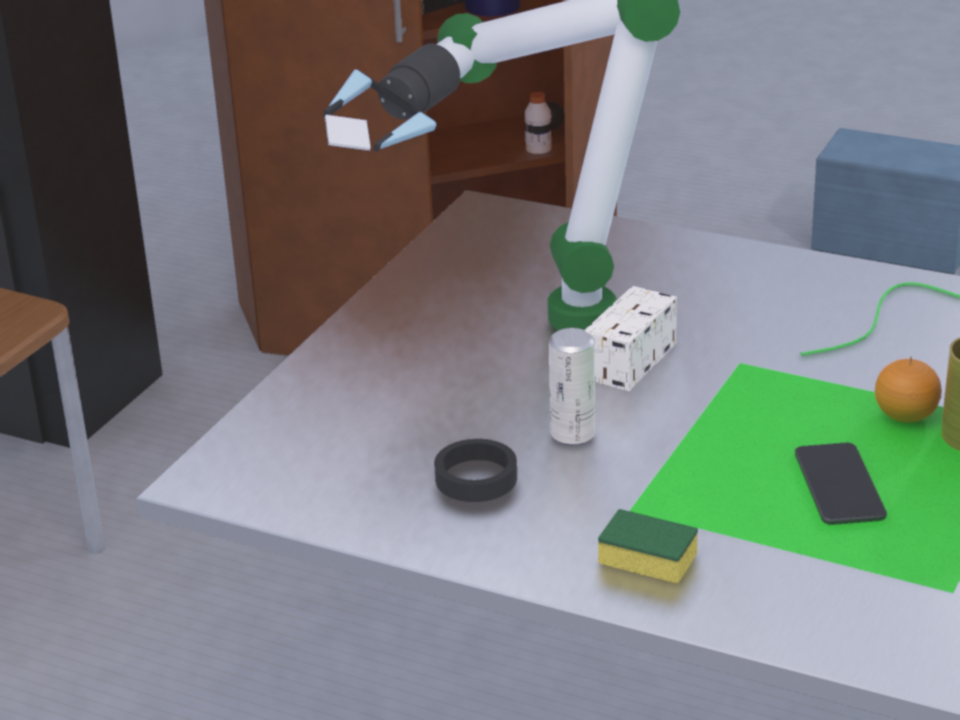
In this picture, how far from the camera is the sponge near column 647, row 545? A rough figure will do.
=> I'd estimate 7ft.
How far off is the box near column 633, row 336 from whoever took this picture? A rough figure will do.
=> The camera is 8ft from the box near column 633, row 336.
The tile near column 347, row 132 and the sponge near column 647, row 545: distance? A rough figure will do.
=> approx 2ft
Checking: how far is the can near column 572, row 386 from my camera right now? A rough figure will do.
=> I'd estimate 7ft.
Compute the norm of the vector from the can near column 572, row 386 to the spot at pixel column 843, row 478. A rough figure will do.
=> That's roughly 1ft.
